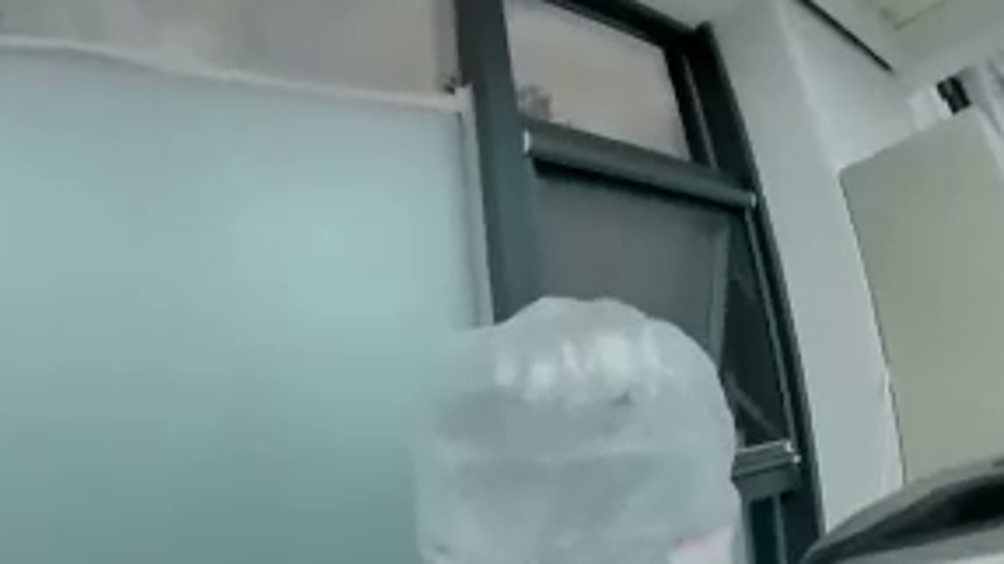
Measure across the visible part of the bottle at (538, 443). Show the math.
Physical size ≈ 23.1 cm
Edges: (420, 428), (729, 468)
Size in pixels = √((729 - 420)² + (468 - 428)²) = 312 px
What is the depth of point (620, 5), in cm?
154.4
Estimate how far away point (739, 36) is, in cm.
159.2
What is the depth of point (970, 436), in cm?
97.7
